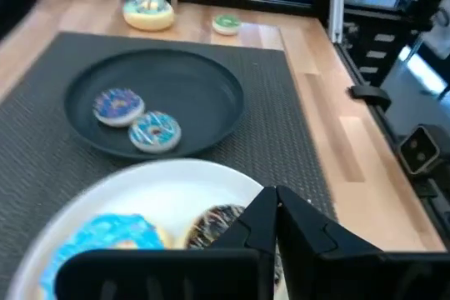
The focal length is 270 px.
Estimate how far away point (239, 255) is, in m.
0.04
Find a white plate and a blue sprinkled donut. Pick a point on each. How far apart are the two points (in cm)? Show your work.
White plate: at (164, 190), depth ≈ 24.3 cm
Blue sprinkled donut: at (155, 128), depth ≈ 27.7 cm
Difference across the image ≈ 6.2 cm
Depth difference = 27.7 − 24.3 = 3.4 cm
Total distance = √(difference across the image² + depth difference²) = √(6.2² + 3.4²) = 7.1 cm
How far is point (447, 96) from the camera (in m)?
2.00
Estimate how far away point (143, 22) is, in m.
0.44
